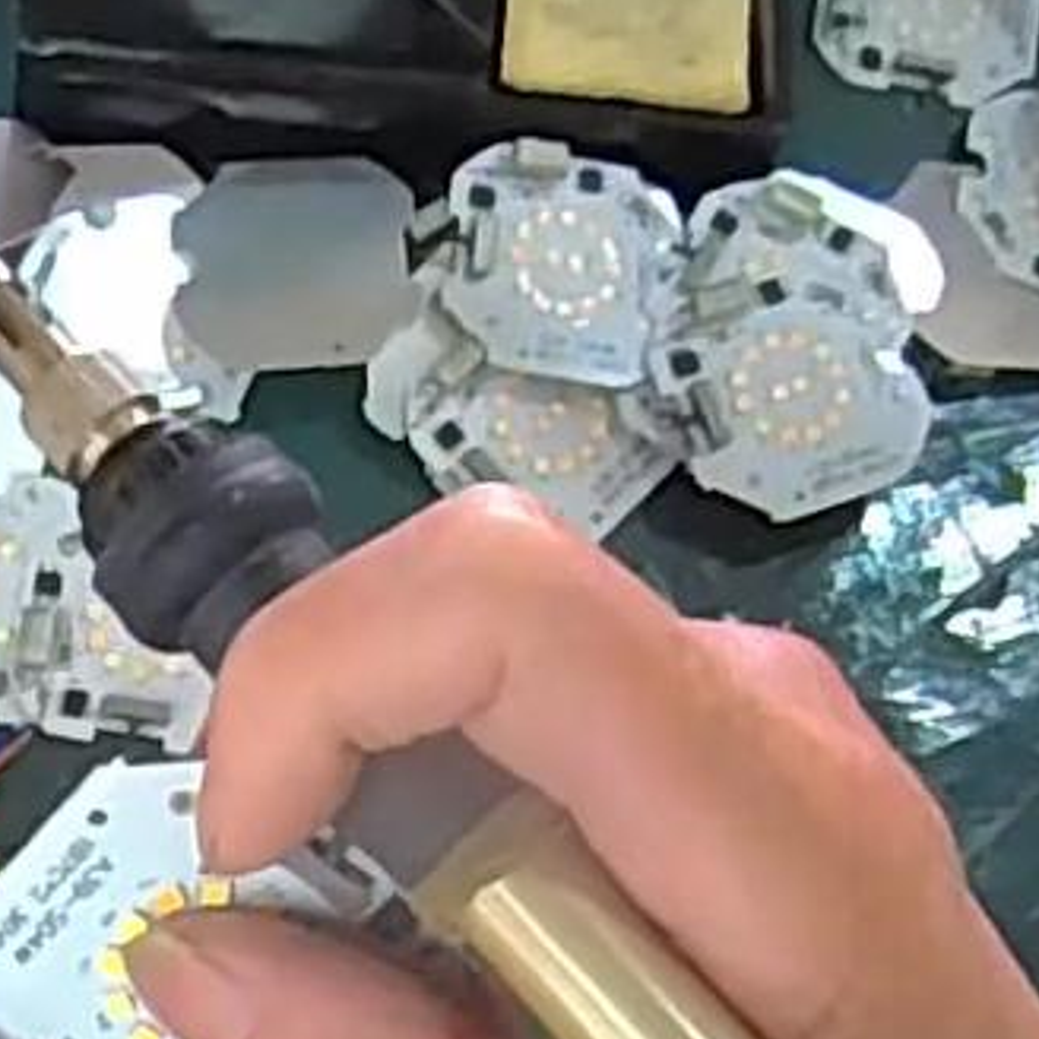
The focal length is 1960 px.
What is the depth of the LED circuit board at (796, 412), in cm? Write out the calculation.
Endpoints: (682, 463), (922, 380)
Physical size ≈ 4.8 cm
Size in pixels = √((922 − 682)² + (463 − 380)²) = 254 px
Distance = focal length × physical size ÷ size in pixels = 1960 × 4.8 ÷ 254 = 37.0 cm
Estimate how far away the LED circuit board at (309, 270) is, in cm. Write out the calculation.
Endpoints: (175, 297), (414, 297)
Physical size ≈ 4.6 cm
Size in pixels = 414 − 175 = 239 px
Distance = focal length × physical size ÷ size in pixels = 1960 × 4.6 ÷ 239 = 37.7 cm
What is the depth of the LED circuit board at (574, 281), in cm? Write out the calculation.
Endpoints: (558, 144), (558, 382)
Physical size ≈ 4.6 cm
Size in pixels = 382 − 144 = 238 px
Distance = focal length × physical size ÷ size in pixels = 1960 × 4.6 ÷ 238 = 37.9 cm
